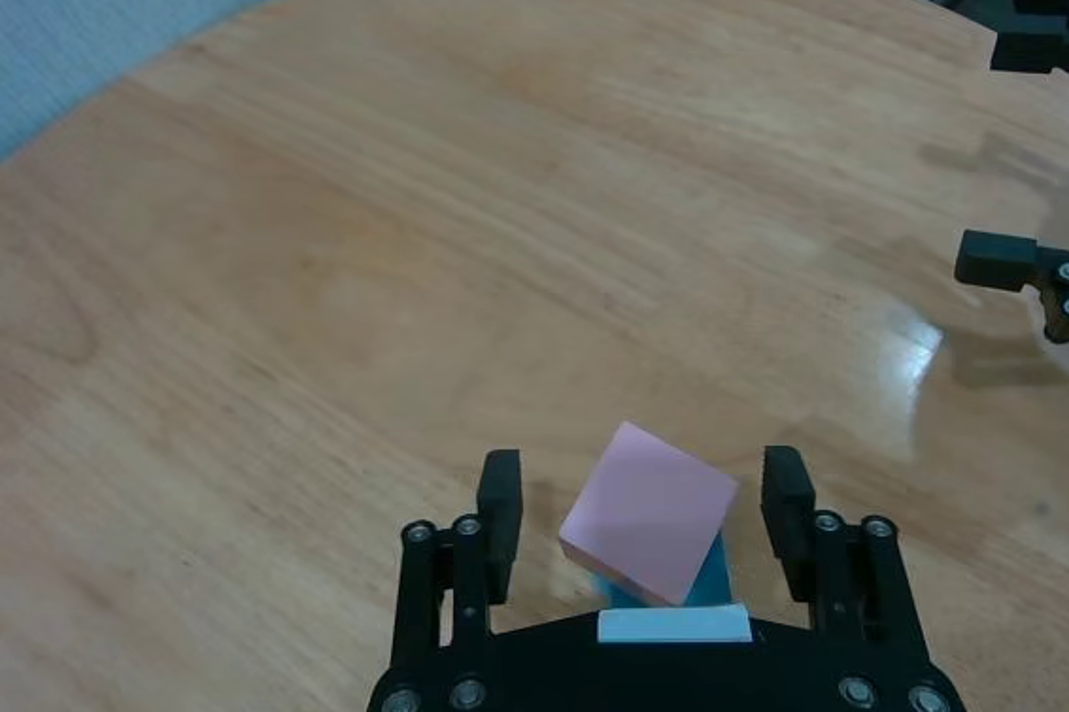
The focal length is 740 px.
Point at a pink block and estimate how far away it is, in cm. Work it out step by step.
Pixel: (644, 522)
Edge pixels: (614, 578), (682, 452)
Size in pixels = sqrt((682 - 614)**2 + (578 - 452)**2) = 143 px
Real size ~ 3.0 cm
Distance from the camera = focal length * real size / size in pixels = 740 * 3.0 / 143 = 15.5 cm
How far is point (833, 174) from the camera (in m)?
0.314
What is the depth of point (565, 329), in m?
0.282
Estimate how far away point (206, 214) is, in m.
0.313
